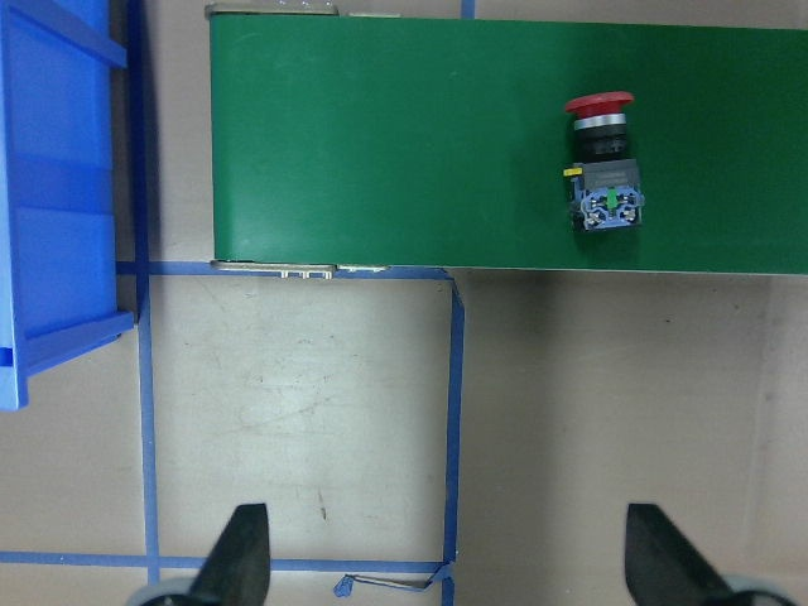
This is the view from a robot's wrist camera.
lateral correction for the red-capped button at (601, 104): right
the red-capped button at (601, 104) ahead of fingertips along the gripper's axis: 0.203 metres
